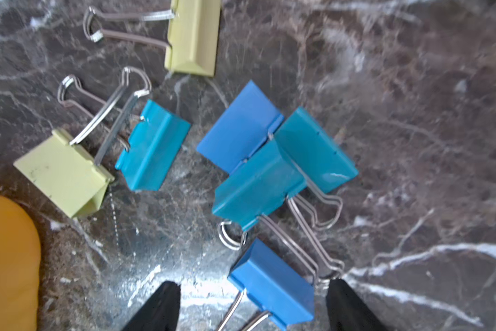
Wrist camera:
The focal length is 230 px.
Q: How far laterally do the gripper fingers have to travel to be aligned with the blue folded-metal clip at (276, 288)? Tell me briefly.
A: Around 1.5 centimetres right.
Q: From where this photo was taken, how far away is the blue folded-metal clip at (276, 288)? Answer in a sentence.
A: It's about 14.3 centimetres away.
